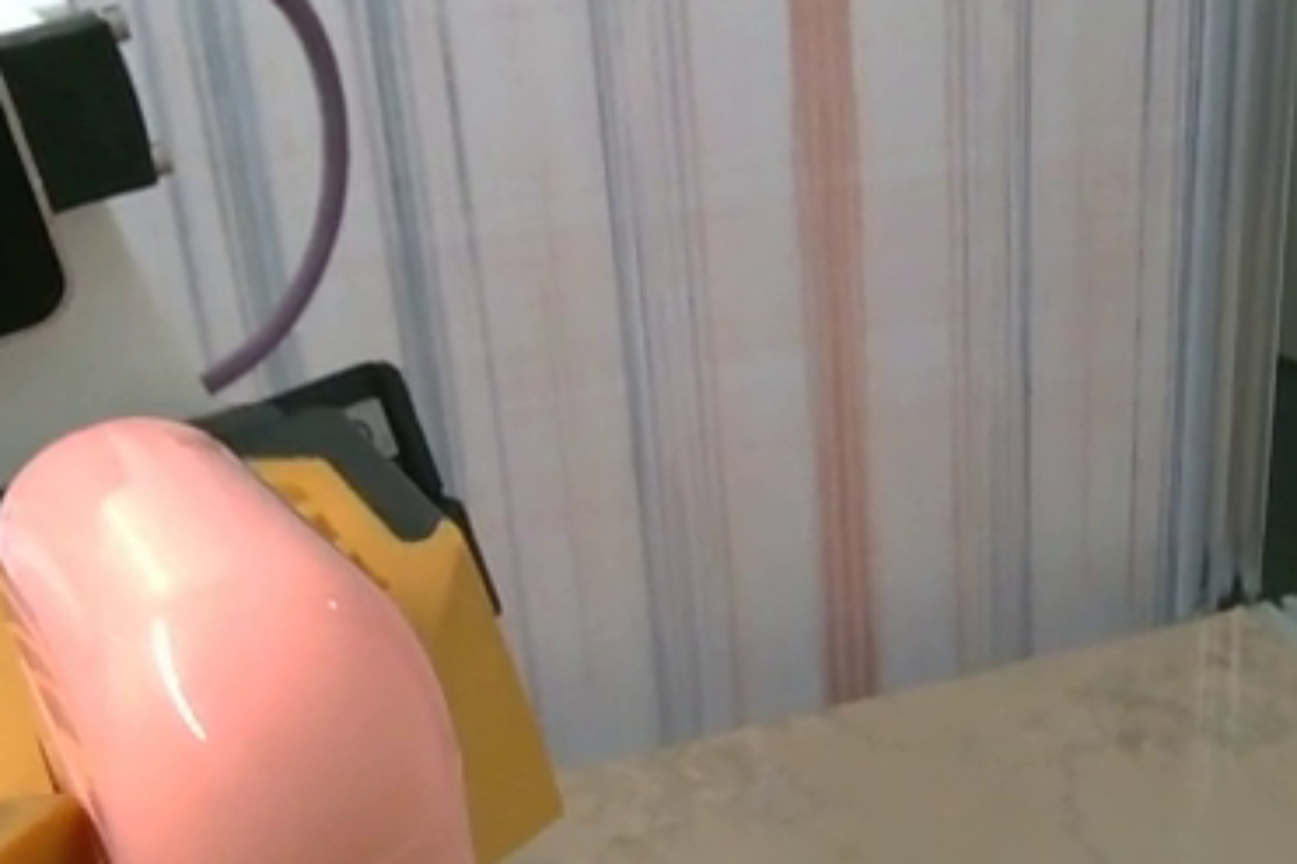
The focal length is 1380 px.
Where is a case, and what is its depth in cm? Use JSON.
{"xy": [260, 834], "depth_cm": 8.0}
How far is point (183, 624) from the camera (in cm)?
8.5
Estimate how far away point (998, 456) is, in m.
0.83
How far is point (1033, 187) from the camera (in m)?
0.78
